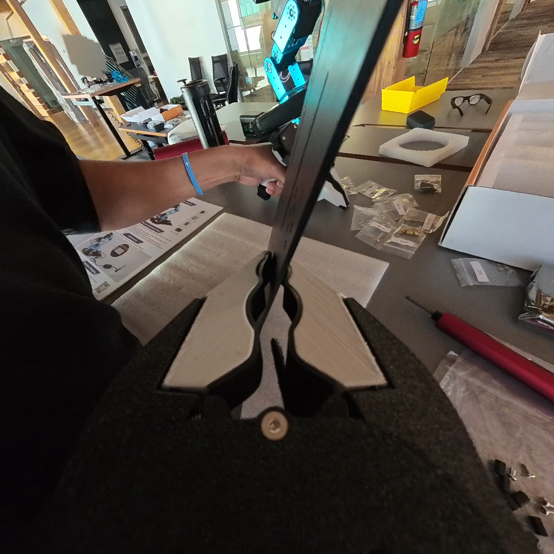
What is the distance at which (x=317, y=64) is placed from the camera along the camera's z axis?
83mm

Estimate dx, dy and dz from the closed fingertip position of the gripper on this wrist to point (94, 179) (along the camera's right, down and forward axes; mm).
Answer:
(-259, -124, 178)

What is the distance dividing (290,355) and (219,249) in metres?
0.334

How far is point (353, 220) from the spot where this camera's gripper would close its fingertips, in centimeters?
26.7

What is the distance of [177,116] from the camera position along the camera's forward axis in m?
2.801

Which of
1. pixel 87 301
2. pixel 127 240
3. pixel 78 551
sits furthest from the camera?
pixel 127 240

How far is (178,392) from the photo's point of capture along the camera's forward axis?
63 mm

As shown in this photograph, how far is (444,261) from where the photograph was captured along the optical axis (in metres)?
0.293

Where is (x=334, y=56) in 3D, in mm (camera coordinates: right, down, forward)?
(15, -57, 60)

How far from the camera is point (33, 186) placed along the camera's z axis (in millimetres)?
272

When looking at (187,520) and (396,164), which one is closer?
(187,520)

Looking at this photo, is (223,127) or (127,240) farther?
(223,127)

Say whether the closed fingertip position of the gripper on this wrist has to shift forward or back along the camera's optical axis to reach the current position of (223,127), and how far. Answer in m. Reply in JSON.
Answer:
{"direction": "forward", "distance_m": 0.539}

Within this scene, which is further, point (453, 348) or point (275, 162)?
point (275, 162)

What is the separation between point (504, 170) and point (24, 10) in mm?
8303

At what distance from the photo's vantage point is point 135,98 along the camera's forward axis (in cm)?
336.7

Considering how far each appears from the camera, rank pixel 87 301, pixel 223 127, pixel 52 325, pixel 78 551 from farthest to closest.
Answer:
pixel 223 127 → pixel 87 301 → pixel 52 325 → pixel 78 551

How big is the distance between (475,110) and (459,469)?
5.710ft

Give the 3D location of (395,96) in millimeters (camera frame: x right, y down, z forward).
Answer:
(671, -1018, 1313)

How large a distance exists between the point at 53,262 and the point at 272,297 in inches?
8.22

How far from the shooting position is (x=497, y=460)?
167 millimetres

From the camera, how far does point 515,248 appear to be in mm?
256

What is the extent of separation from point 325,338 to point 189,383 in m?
0.044

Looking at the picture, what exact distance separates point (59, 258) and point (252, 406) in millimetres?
223

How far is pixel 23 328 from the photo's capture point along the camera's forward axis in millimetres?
153

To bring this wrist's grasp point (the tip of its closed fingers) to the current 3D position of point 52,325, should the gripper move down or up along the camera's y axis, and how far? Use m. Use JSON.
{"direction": "down", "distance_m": 0.051}

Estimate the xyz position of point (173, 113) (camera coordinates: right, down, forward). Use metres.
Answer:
(-1.226, -1.937, 2.755)
